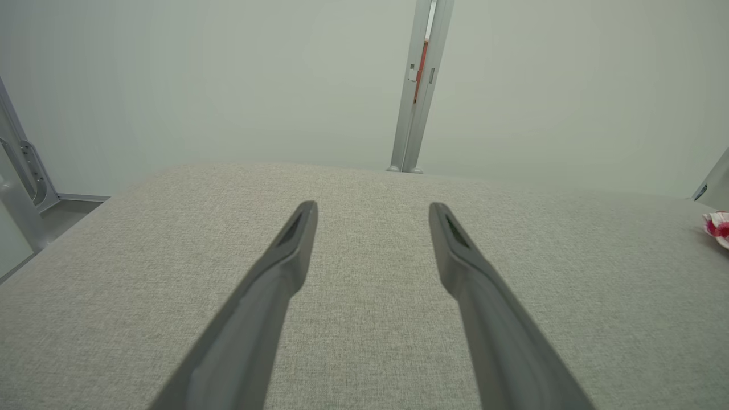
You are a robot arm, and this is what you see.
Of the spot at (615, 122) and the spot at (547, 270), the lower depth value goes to the spot at (547, 270).
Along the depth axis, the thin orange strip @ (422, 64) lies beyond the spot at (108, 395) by 49.4 centimetres.
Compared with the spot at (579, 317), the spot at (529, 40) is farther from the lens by 39.1 centimetres.
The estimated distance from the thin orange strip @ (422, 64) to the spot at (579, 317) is 59.1 centimetres.
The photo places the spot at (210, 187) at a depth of 36.6 centimetres.
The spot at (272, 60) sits 64.2 centimetres from the camera.
